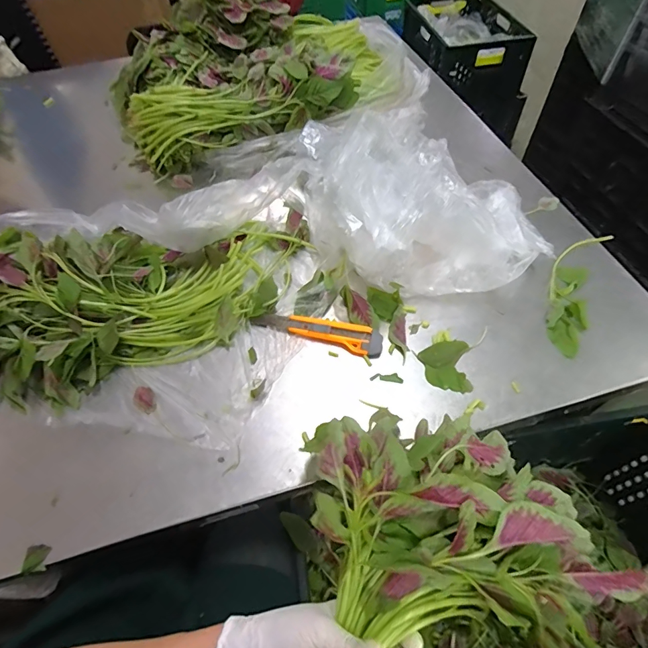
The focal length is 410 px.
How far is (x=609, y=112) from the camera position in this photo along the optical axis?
106.4 cm

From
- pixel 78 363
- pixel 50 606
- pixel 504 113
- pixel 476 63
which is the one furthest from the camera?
pixel 504 113

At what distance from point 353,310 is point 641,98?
3.195 ft

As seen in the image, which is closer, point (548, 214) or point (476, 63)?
point (548, 214)

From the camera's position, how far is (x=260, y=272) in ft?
2.154

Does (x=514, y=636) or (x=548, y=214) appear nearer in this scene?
(x=514, y=636)

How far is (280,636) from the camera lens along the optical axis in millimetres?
327

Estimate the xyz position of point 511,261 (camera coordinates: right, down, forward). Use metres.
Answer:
(0.288, -0.095, 0.625)

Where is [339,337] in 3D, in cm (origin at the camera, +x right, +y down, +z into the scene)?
(2.2, 2.0, 57.9)

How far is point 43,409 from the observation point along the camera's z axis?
0.548 metres

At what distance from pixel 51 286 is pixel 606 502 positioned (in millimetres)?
1045

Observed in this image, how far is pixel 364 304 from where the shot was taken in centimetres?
60.9

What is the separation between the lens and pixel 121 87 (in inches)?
37.30

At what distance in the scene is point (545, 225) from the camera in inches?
27.58

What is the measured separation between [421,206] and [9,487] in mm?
615

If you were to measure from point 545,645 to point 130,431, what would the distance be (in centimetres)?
48.9

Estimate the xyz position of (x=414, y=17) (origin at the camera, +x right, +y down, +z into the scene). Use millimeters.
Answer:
(419, -1416, 1876)

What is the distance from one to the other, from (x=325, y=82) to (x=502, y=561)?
33.72 inches

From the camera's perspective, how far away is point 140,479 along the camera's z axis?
0.487m

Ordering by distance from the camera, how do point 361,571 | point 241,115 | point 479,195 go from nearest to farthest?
point 361,571 < point 479,195 < point 241,115

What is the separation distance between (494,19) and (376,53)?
1360 mm

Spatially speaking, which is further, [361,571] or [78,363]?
[78,363]

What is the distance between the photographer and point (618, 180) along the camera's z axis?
1.122 meters
